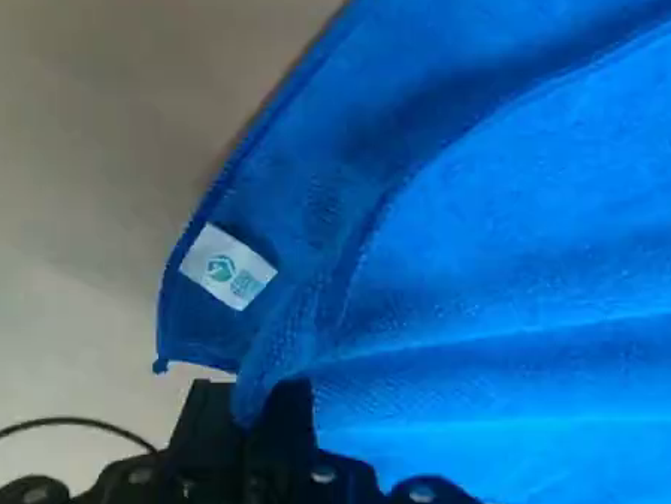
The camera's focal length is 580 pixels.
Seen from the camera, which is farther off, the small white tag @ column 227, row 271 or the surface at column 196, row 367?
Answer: The surface at column 196, row 367.
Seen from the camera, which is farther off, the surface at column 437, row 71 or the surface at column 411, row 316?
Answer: The surface at column 411, row 316.
